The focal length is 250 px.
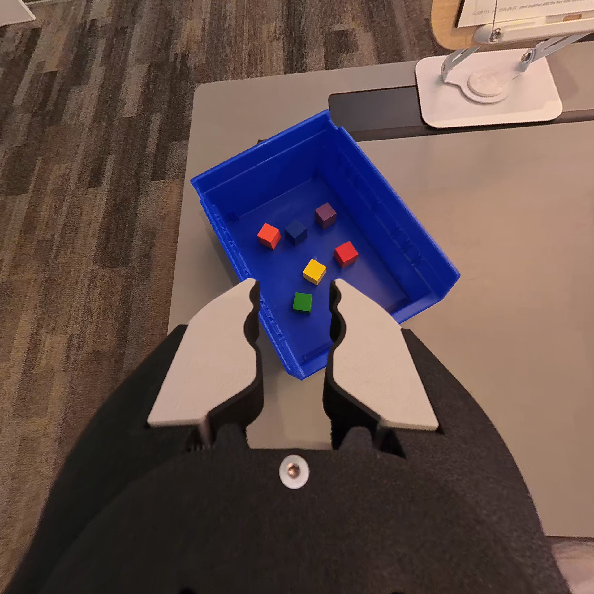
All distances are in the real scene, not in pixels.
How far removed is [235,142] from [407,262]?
38.4 cm

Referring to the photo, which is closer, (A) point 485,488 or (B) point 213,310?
(A) point 485,488

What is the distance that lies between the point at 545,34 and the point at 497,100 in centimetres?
14.6

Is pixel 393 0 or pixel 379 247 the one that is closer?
pixel 379 247

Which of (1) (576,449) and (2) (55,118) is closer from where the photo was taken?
(1) (576,449)

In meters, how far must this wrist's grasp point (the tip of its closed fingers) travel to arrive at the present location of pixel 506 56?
0.659

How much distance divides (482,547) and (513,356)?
15.52 inches

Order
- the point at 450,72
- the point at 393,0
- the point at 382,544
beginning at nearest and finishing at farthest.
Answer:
1. the point at 382,544
2. the point at 450,72
3. the point at 393,0

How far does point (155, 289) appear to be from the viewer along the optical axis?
120.2 cm

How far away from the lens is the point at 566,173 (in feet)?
1.297

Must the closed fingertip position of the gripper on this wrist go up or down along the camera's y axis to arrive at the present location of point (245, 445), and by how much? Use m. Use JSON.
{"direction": "down", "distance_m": 0.042}

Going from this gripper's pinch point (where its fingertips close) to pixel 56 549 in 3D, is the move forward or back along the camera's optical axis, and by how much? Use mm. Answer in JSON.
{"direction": "back", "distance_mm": 102}

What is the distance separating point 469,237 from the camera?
382 mm

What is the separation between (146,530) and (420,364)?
7.6 cm

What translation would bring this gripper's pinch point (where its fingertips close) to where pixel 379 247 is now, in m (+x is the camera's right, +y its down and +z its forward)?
(0.126, -0.068, 0.232)

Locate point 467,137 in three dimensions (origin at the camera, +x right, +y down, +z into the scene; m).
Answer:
(0.293, -0.273, 0.428)

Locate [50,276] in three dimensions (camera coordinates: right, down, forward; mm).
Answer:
(-1265, -107, 1278)

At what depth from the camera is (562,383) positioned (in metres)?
0.321

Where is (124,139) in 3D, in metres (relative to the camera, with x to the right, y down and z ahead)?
(-1.024, -0.936, 1.479)

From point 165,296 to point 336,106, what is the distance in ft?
3.487

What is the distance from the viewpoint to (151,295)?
1.194 m

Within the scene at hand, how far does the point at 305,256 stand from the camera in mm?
396

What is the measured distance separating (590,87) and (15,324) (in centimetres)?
211.0

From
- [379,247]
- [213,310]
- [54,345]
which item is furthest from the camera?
[54,345]

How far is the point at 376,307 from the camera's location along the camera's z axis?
0.343ft

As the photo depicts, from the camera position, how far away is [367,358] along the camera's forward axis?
0.081 meters

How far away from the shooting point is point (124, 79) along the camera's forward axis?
1622 millimetres
